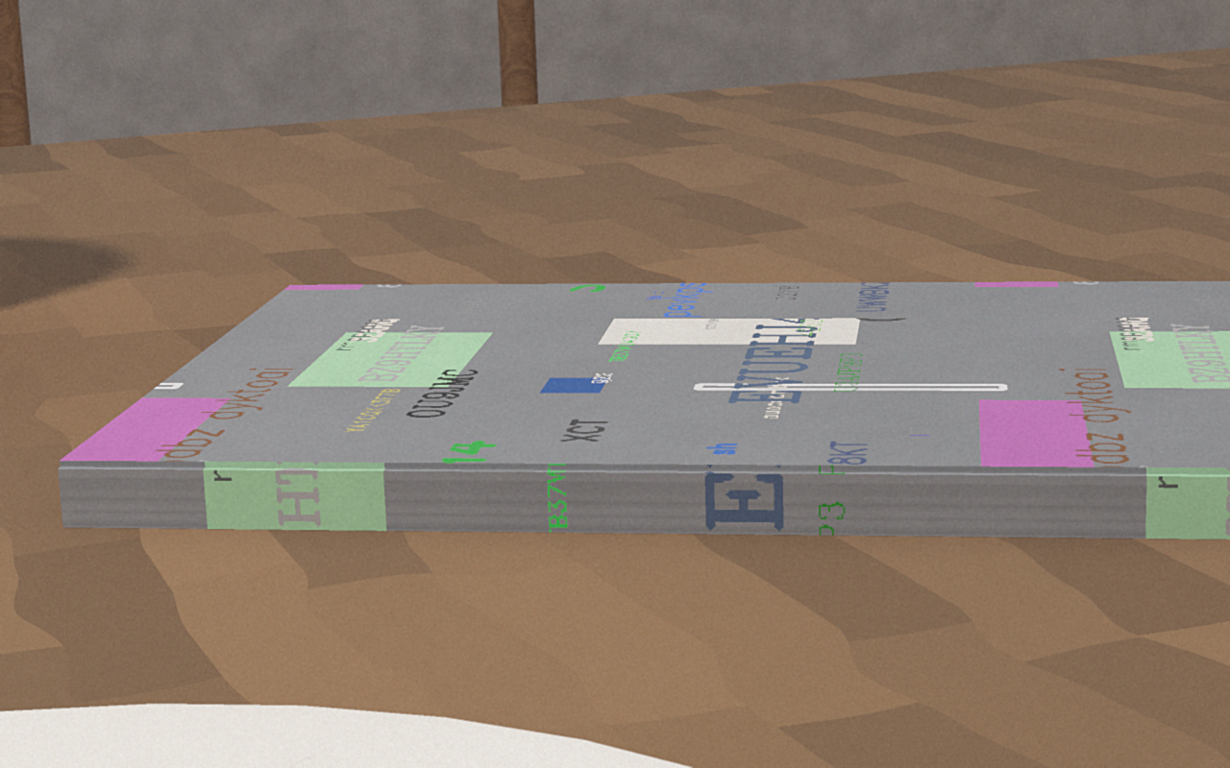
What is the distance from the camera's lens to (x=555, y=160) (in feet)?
2.313

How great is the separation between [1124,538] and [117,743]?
6.27 inches

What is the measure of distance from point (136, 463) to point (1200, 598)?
15.4cm

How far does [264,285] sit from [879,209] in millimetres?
161

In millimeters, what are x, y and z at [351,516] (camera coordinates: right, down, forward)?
(-38, 19, 356)

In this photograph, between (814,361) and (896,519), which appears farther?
(814,361)

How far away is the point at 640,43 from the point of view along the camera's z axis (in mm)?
3582

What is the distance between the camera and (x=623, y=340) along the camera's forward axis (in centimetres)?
42.7

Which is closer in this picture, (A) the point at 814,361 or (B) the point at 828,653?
(B) the point at 828,653

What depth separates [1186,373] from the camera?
391mm

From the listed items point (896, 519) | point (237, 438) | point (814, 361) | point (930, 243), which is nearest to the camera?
point (896, 519)

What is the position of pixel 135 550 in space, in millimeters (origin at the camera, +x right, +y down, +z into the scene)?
(-69, 24, 350)

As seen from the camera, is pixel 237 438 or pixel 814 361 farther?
pixel 814 361

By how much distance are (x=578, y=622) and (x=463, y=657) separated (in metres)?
0.018

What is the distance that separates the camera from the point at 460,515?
353 millimetres

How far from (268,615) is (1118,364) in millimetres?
153

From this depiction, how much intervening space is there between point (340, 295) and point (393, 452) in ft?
0.393

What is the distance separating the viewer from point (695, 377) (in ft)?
1.308

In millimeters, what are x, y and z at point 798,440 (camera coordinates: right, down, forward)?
(27, 8, 359)

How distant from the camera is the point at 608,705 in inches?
11.22

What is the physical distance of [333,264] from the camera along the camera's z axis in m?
0.560

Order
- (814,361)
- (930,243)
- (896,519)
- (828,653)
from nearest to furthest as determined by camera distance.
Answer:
(828,653), (896,519), (814,361), (930,243)

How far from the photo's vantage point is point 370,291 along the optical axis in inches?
18.77
